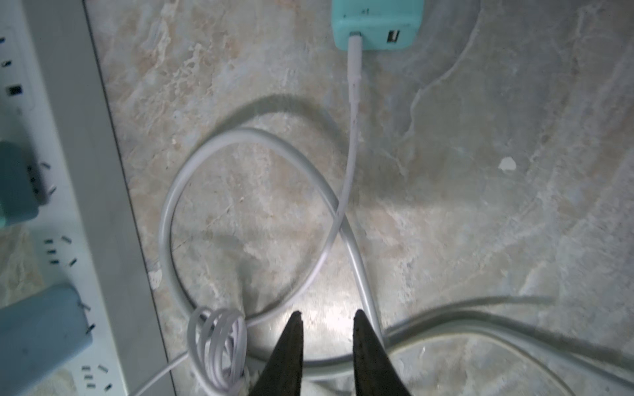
How far back from the lens is the loose teal charger at 376,24? (Unit: mm) -> 99
Does the point at 429,126 sit beyond the 72 millimeters mark from the camera? Reply YES or NO. -> YES.
At what distance from the camera does the point at 299,240 appear? (Unit: mm) -> 146
What's the depth of the point at 106,180 in this frame? (Unit: mm) -> 145
